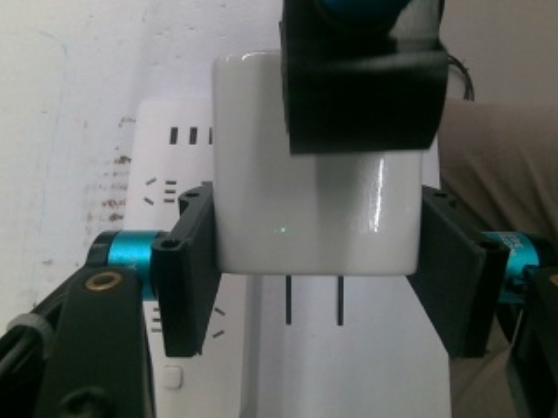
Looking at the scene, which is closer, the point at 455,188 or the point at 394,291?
the point at 394,291

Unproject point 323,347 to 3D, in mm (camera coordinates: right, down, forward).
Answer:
(30, 94, 255)

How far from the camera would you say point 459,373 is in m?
0.390

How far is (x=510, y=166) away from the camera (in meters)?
0.391

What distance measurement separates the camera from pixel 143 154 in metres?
0.263

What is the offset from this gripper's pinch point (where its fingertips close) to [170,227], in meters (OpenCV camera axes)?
(-0.082, 0.005, 0.137)

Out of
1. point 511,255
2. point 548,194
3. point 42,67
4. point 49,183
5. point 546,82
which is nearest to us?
point 511,255

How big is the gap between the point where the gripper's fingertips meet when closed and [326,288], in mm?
159

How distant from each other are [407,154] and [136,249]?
67 mm

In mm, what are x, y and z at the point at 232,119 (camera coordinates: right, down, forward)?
(-11, -22, 92)

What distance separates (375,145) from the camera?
0.093 meters

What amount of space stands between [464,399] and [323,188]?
387mm

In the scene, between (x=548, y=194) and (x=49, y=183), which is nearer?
(x=49, y=183)

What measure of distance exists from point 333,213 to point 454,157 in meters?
0.363

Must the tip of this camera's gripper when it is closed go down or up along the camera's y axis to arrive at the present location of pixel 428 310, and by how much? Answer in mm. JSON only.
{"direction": "down", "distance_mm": 18}

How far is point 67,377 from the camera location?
5.1 cm

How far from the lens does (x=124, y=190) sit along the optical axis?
0.289m

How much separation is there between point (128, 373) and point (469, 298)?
64 millimetres

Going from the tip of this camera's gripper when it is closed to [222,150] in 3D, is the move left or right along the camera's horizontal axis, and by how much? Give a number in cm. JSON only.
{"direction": "left", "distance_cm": 2.4}

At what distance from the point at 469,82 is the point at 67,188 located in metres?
1.016

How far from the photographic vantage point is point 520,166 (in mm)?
387

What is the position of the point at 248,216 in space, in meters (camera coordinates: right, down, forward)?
(-0.008, 0.002, 0.094)

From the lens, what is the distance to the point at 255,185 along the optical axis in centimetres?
9.3

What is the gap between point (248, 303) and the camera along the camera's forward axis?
0.246 metres

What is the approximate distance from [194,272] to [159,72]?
0.898 feet

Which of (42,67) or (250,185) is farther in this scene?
(42,67)

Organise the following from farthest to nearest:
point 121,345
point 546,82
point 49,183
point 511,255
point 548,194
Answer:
point 546,82
point 548,194
point 49,183
point 511,255
point 121,345
